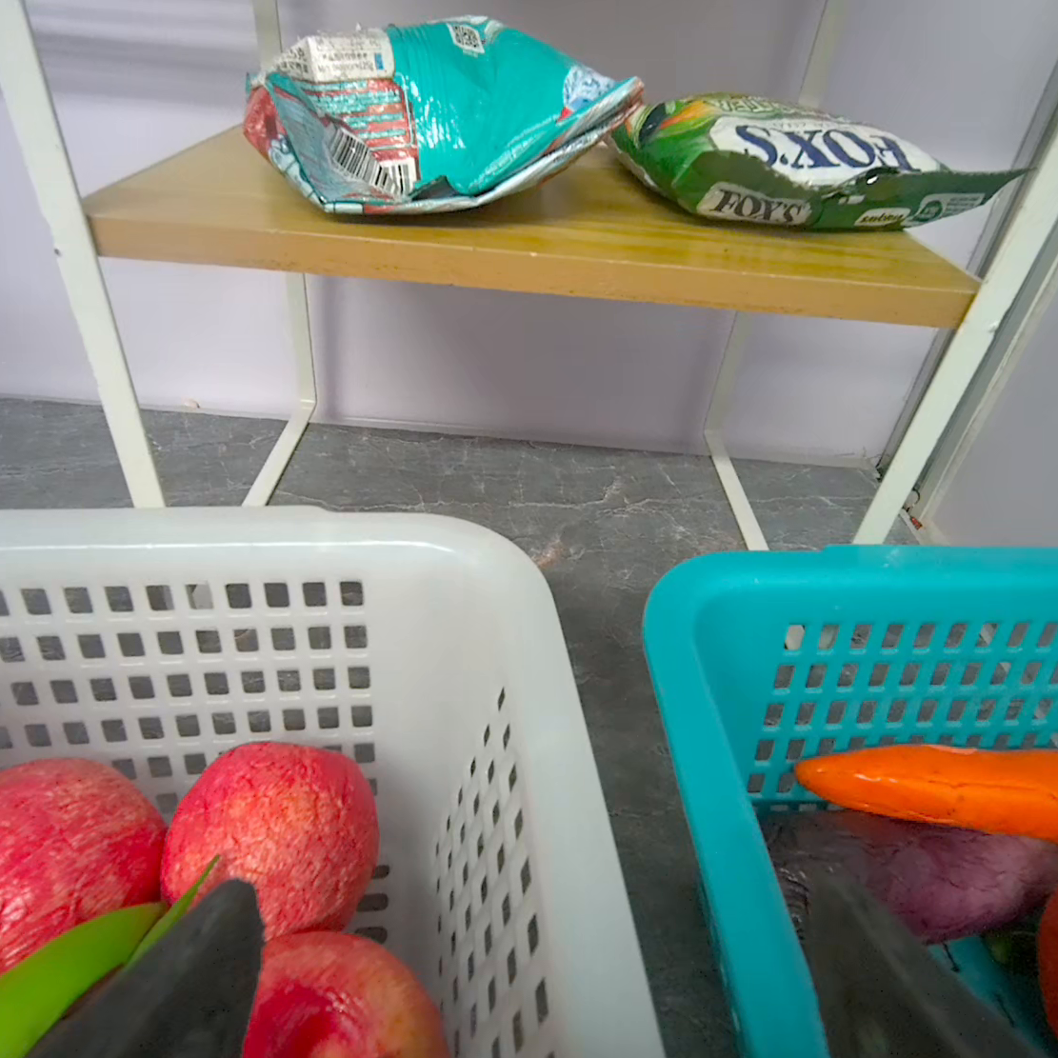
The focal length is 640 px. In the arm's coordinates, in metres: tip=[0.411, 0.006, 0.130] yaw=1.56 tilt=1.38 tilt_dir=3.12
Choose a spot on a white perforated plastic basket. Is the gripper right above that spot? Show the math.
White perforated plastic basket: at (139, 640)
Where the gripper would land: (515, 1009)
Error right in the image: about -0.109 m
Error up in the image: about 0.089 m
Image right, in the arm's axes = (cos(yaw), sin(yaw)) = (cos(1.56), sin(1.56)) = (0.011, 1.000)
Image up, in the arm's axes = (-sin(yaw), cos(yaw)) = (-1.000, 0.011)
Move = error right * image right + error up * image up = -0.109 * (0.011, 1.000) + 0.089 * (-1.000, 0.011) = (-0.090, -0.108) m
Goal = tip + move = (0.411, 0.006) + (-0.090, -0.108) = (0.321, -0.102) m
Length of the move = sqrt((-0.090)^2 + (-0.108)^2) = 0.141 m
Lined up (within 0.02 m)? 0.141 >= 0.02, so no
